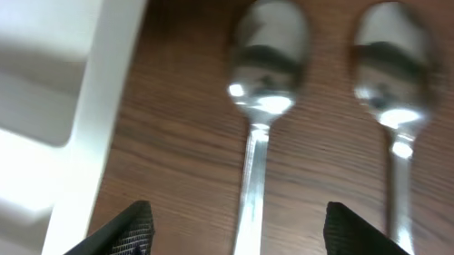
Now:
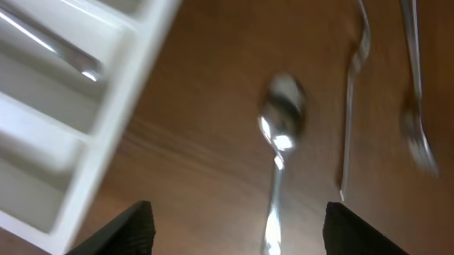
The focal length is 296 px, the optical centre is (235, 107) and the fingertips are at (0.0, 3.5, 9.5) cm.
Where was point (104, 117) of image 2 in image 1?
[85, 105]
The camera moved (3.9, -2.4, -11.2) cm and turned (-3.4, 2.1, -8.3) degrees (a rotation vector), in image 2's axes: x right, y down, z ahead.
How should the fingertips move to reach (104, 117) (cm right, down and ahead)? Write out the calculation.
Same point in image 1: (85, 105)
Lens distortion: small
Corrected for the turn = (85, 105) rotated by (3.4, -2.1, 8.3) degrees = (74, 64)
Parallax in y = 64 - 117 = -53 px
Pixels from centre = 64 - 107 = -43 px
Depth = (focal length * move down - pixels from centre * move ahead) / parallax = (296 * (-2.4) - (-43) * (-11.2)) / (-53) = (-710.4 - 481.6) / (-53) = -1192 / (-53) = 22.5 cm
Right of the camera = (x - centre x) * depth / focal length = (104 - 235) * 22.5 / 296 = -10.0 cm
Down from the camera = (y - centre y) * depth / focal length = (117 - 107) * 22.5 / 296 = 0.8 cm
Offset = (right, down, depth) - fingertips = (-10.0, 0.8, 22.5) - (0.0, 3.5, 9.5) = (-10.0, -2.7, 13.0) cm
Between the fingers? no
